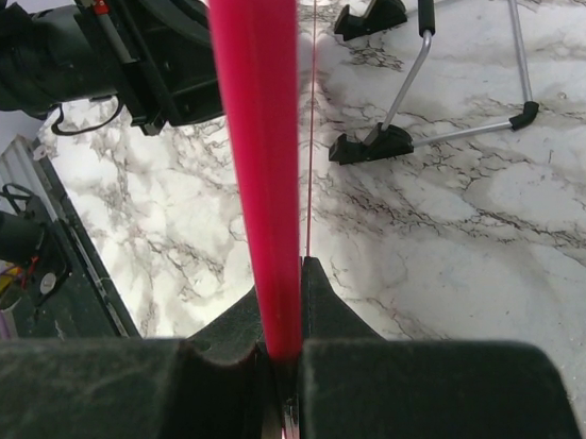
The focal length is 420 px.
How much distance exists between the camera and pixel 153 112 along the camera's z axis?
0.27 m

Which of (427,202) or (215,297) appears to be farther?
(215,297)

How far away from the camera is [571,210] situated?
0.902 feet

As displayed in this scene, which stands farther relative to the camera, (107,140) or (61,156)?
(61,156)

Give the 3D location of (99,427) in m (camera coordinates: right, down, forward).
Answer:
(-0.014, 0.015, 0.031)

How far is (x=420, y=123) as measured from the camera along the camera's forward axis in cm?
35.9

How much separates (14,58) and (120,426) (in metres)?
0.30

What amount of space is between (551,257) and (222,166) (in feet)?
1.09

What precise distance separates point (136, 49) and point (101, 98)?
65 millimetres

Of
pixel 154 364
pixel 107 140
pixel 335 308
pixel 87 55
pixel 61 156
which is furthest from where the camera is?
pixel 61 156

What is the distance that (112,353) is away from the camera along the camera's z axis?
34 millimetres

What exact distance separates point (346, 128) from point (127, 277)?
301mm

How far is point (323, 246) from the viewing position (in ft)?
1.21

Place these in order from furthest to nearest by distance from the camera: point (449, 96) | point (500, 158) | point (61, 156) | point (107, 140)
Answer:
1. point (61, 156)
2. point (107, 140)
3. point (449, 96)
4. point (500, 158)

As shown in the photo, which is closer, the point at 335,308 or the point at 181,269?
the point at 335,308

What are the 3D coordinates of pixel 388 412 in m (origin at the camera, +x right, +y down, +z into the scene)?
(0.007, 0.014, 0.030)

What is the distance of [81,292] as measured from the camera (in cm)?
52.4

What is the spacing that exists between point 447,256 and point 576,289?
86 millimetres

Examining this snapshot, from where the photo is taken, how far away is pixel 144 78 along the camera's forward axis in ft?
0.85

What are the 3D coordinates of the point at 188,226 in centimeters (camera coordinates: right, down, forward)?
(-11.4, 0.8, 46.6)

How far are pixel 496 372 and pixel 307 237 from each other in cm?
35.0

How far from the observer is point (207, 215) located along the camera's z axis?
45.7 centimetres

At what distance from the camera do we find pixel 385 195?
0.35 metres
